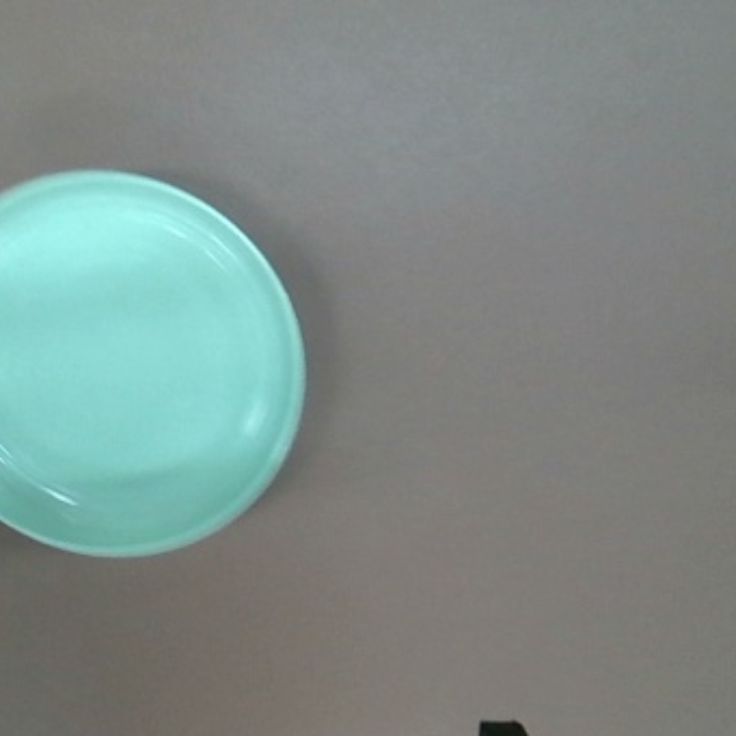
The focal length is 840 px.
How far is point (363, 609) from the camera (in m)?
0.495
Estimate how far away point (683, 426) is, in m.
0.472
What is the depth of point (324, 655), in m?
0.502
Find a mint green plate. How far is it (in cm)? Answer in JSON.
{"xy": [106, 372], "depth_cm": 44.6}
